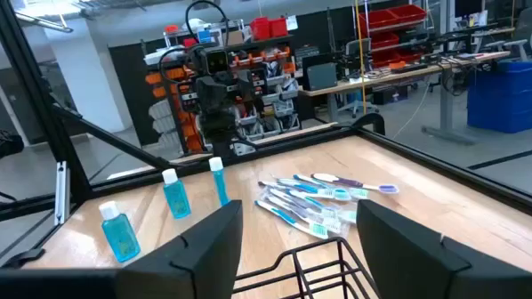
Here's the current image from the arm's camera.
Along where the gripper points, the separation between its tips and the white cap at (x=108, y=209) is 26.3 centimetres.
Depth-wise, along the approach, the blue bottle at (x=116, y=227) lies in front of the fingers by 26.1 centimetres.
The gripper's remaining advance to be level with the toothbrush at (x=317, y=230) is 24.4 centimetres.
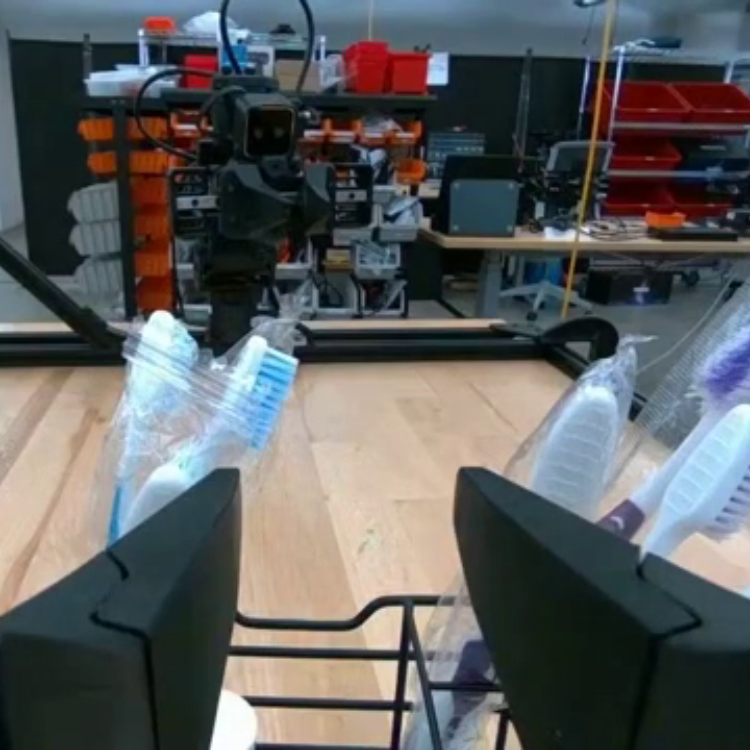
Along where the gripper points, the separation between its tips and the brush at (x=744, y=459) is 3.2 centimetres.
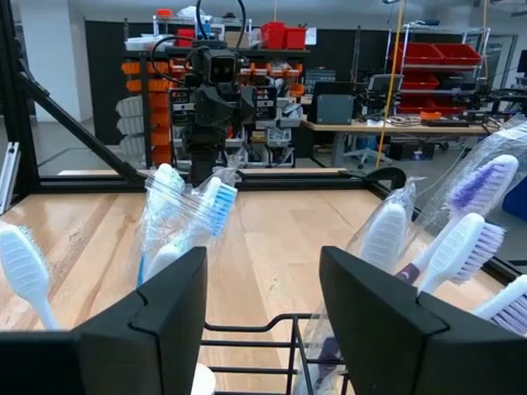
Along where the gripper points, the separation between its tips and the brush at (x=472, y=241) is 3.1 centimetres.
